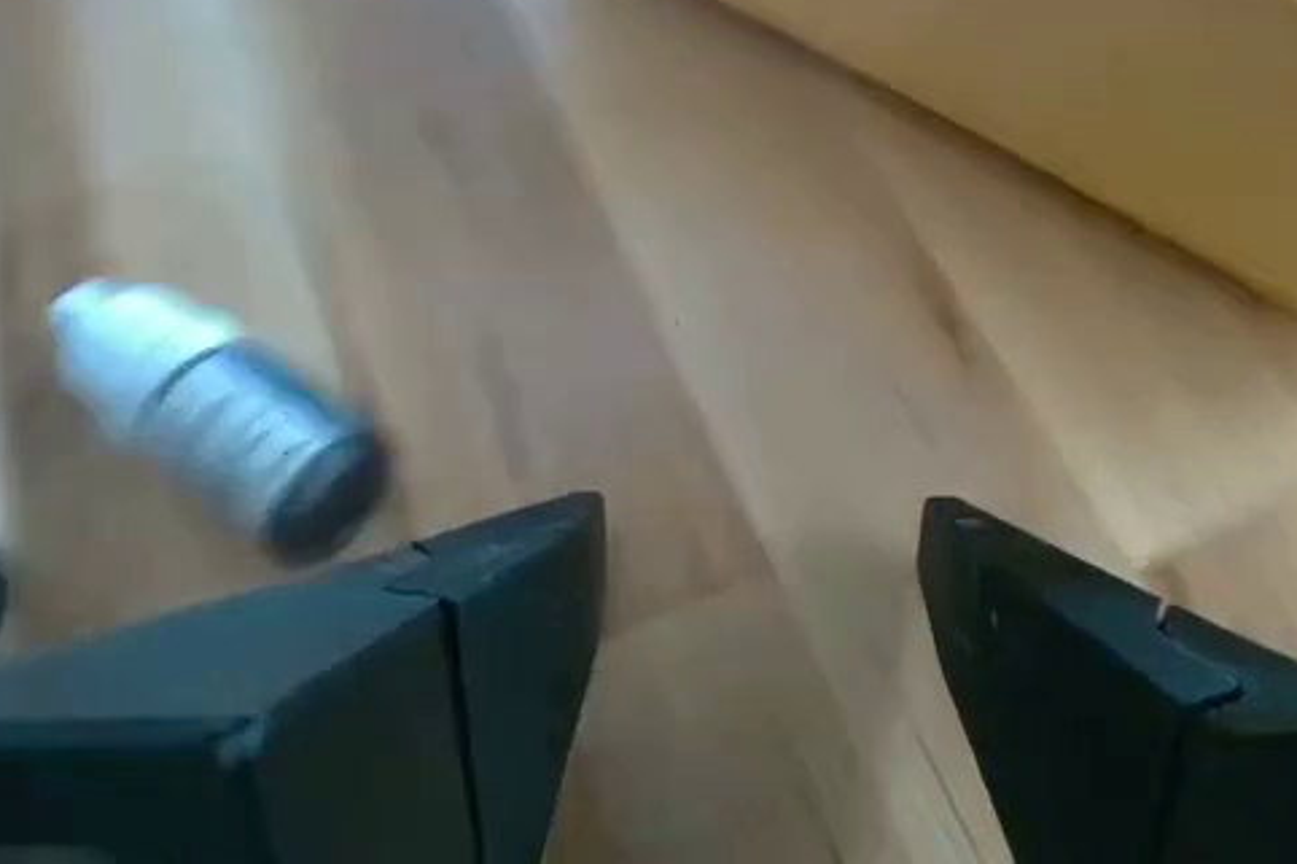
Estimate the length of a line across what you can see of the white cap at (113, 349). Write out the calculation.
True size ≈ 1.8 cm
Edge pixels: (70, 390), (174, 293)
Size in pixels = √((174 − 70)² + (390 − 293)²) = 142 px
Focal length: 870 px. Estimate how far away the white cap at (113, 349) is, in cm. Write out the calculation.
Depth = focal length × true size / size in pixels = 870 × 1.8 / 142 = 11.0 cm
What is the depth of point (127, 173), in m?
0.14
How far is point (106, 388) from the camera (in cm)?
10.9
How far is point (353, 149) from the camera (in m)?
0.14
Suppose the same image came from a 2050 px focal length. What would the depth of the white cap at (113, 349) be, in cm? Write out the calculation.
Depth = focal length × true size / size in pixels = 2050 × 1.8 / 142 = 26.0 cm
